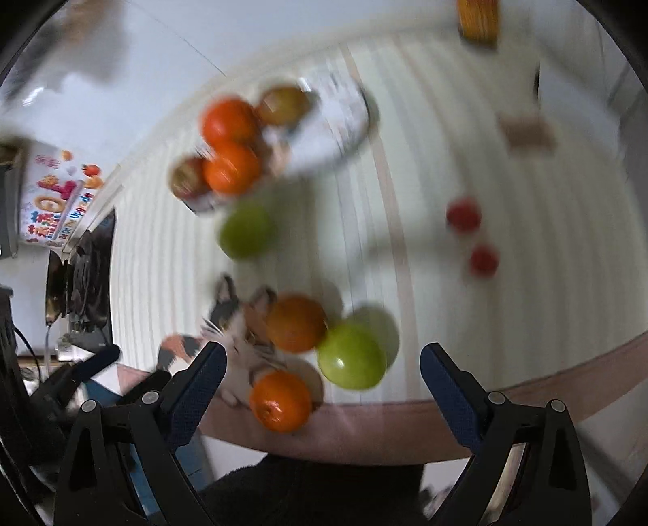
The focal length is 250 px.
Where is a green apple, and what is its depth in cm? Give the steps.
Position in the image: (245, 231)
Opposite edges: (225, 253), (269, 213)
Size in the image = √((269 − 225)² + (253 − 213)²) = 59 px
Real size ≈ 6.1 cm
Depth = focal length × real size ÷ size in the image = 250 × 6.1 ÷ 59 = 25.8 cm
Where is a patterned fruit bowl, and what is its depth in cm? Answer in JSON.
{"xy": [344, 121], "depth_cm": 24.8}
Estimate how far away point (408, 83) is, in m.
0.234
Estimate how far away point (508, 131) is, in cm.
18.7
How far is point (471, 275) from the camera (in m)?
0.198
